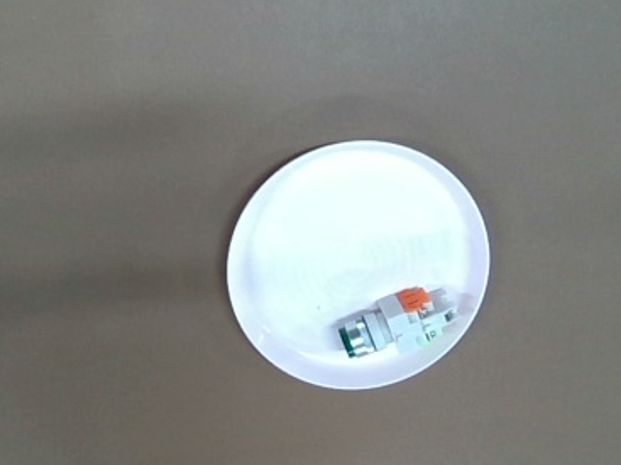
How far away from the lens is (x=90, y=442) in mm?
504

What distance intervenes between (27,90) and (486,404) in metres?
0.41

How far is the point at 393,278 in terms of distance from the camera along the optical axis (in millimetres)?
486

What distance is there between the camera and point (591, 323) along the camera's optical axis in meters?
0.52

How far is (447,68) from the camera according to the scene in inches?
17.88

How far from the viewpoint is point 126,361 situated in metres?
0.49

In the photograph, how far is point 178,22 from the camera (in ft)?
1.41

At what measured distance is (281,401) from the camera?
0.51m

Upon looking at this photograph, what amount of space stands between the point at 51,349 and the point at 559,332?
0.39m

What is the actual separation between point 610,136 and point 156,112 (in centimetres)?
31.3

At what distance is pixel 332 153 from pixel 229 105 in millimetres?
77

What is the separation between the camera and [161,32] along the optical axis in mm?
429

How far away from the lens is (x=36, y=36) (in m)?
0.42

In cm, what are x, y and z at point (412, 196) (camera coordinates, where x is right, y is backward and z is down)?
(7.0, -47.0, -2.4)

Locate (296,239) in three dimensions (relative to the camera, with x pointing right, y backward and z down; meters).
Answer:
(-0.011, -0.472, 0.005)

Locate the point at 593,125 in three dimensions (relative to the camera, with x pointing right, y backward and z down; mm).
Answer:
(193, -474, -73)

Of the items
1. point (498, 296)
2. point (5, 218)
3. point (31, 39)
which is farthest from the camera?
point (498, 296)

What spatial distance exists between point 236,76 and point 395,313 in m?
0.20

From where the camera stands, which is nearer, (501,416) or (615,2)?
(615,2)

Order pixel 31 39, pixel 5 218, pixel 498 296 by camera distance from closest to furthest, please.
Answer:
pixel 31 39 → pixel 5 218 → pixel 498 296

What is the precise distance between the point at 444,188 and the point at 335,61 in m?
0.12

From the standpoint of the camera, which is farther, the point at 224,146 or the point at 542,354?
the point at 542,354
